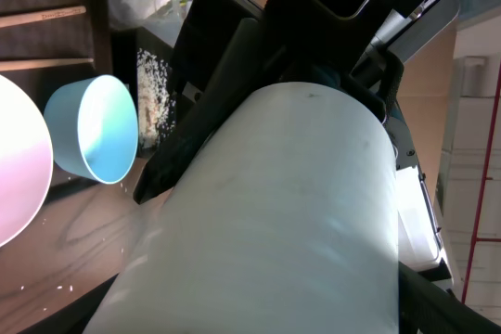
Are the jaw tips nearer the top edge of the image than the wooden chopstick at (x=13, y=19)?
no
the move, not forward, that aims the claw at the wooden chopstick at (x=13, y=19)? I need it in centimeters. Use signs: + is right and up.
[-22.3, 7.3]
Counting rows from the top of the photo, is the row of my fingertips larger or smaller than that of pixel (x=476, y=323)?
smaller
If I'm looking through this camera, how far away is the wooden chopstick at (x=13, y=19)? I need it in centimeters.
26.1
